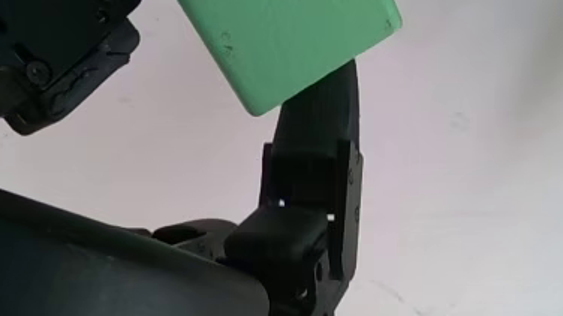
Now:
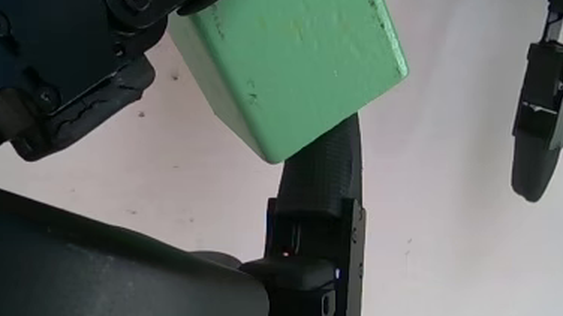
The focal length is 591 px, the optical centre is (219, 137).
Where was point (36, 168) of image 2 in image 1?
out of view
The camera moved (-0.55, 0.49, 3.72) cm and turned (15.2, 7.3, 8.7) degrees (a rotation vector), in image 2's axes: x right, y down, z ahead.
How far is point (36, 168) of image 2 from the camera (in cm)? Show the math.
Match in image 1: out of view, so can't triangulate
Estimated depth ≈ 28.8 cm
